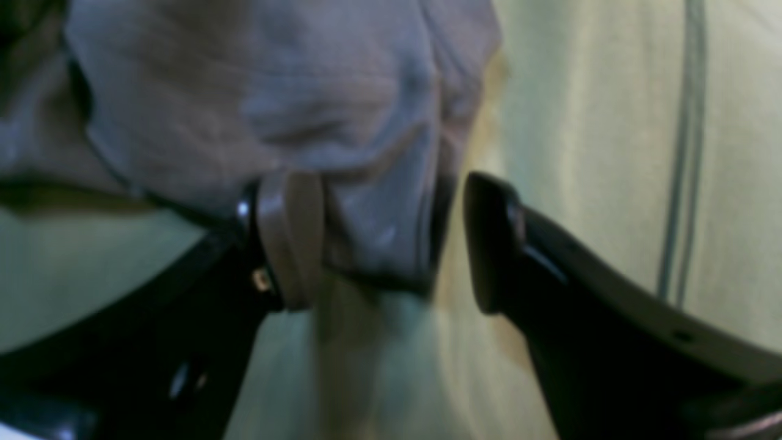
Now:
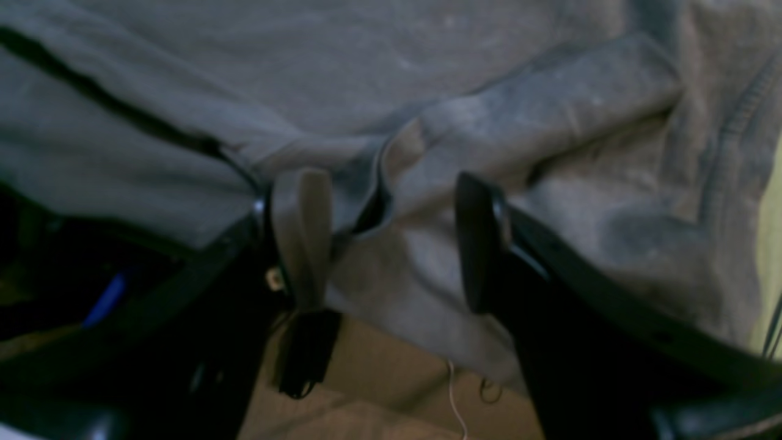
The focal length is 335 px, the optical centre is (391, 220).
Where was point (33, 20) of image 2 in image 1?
out of view
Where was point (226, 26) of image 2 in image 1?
out of view
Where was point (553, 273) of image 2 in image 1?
on the gripper
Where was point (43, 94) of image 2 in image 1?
out of view
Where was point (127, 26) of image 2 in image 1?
out of view
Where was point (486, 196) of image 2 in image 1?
on the gripper
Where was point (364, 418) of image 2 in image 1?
out of view
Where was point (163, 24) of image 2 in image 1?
out of view
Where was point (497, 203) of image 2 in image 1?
on the gripper
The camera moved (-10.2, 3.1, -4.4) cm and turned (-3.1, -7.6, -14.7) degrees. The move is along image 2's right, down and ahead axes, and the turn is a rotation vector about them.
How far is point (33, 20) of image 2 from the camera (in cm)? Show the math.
Match in image 1: out of view, so can't triangulate
Estimated depth ≈ 16.3 cm
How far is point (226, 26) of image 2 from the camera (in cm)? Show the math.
Match in image 1: out of view, so can't triangulate
Estimated depth ≈ 16.4 cm
